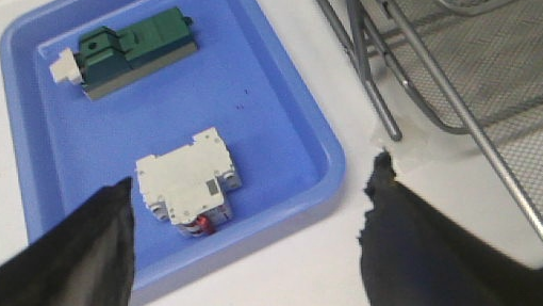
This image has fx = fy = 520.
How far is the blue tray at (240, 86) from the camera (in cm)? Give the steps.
Real span: about 26.2 cm
Edge pixels: (20, 181), (291, 62)
Apparent span = sqrt((291 - 20)^2 + (181 - 62)^2) = 296 px
Depth = focal length * real span / apparent span = 520 * 26.2 / 296 = 46.0 cm
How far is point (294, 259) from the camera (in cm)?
40.9
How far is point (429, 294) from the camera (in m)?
0.087
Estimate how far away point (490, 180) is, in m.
0.415
